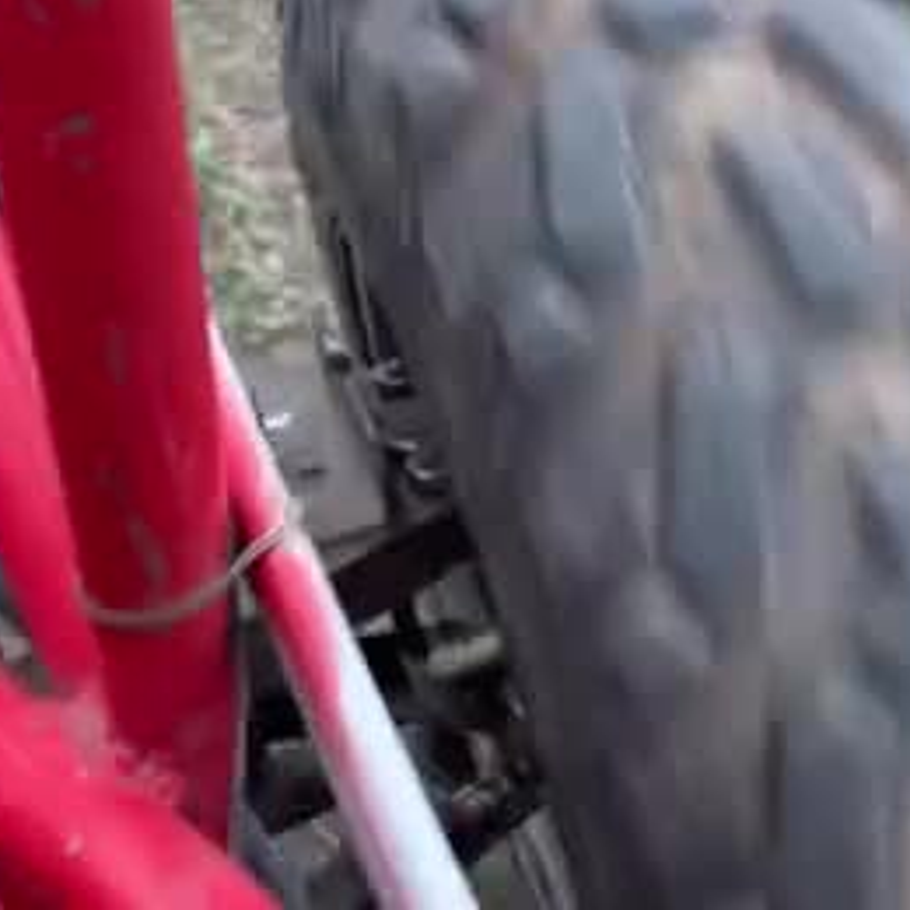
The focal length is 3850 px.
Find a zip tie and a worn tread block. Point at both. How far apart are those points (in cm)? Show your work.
Zip tie: at (197, 593), depth ≈ 81.0 cm
Worn tread block: at (722, 470), depth ≈ 80.0 cm
Offset in the image plane ≈ 11.3 cm
Depth offset = 81.0 - 80.0 = 1.0 cm
Straight-line distance = √(offset in the image plane² + depth offset²) = √(11.3² + 1.0²) = 11.3 cm
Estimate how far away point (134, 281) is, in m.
0.732
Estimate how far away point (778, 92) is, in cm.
84.5
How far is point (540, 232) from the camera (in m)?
0.840
